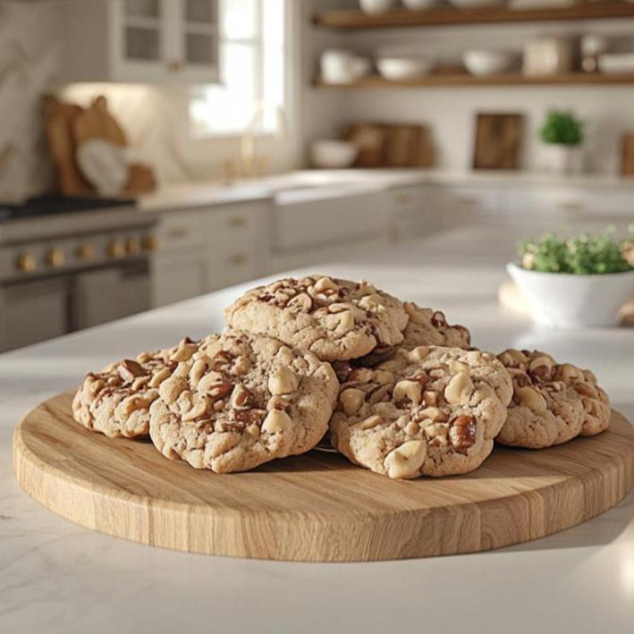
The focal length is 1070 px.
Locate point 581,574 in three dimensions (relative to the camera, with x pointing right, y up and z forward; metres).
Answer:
(0.20, -0.20, 0.81)

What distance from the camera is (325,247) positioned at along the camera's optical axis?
5.24 metres

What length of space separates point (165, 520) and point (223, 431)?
99mm

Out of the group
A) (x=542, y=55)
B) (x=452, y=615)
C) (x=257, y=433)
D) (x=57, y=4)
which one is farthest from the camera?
(x=542, y=55)

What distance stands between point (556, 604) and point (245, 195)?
405 centimetres

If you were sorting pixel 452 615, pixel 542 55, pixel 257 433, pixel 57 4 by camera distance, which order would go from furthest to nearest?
pixel 542 55 → pixel 57 4 → pixel 257 433 → pixel 452 615

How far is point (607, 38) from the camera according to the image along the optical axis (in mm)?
5836

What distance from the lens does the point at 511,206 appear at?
5.64m

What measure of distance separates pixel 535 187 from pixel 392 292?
3.68 m

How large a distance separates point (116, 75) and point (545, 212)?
7.85ft

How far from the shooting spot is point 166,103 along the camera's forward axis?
5156 mm

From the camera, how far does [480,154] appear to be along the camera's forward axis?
633 cm

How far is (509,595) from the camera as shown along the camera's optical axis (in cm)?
78

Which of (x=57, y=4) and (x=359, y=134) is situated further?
(x=359, y=134)

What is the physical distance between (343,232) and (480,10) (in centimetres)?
150

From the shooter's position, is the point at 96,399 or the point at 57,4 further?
the point at 57,4

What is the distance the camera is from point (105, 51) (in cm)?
427

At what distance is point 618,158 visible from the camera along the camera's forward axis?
6012 millimetres

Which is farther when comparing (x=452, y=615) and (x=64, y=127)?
(x=64, y=127)

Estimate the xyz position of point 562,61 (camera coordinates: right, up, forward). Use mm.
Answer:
(1332, 1390, 5805)

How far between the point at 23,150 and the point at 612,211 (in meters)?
2.91

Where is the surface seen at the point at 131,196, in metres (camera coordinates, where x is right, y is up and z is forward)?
(-0.80, 0.52, 4.61)

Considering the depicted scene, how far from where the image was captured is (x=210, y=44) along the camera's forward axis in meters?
4.92
